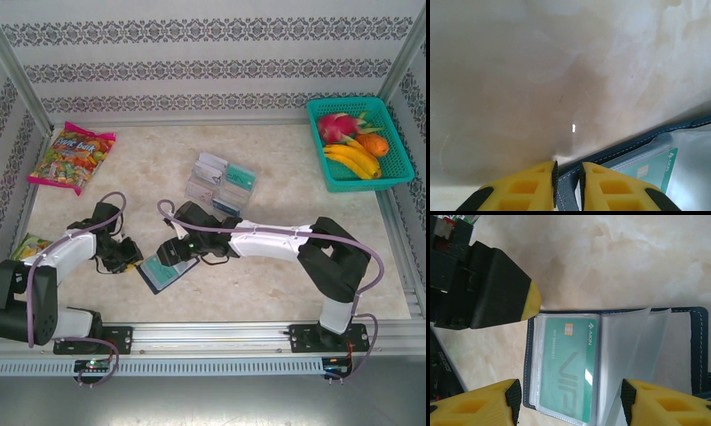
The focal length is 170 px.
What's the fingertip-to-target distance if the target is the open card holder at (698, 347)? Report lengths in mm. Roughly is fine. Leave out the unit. 95
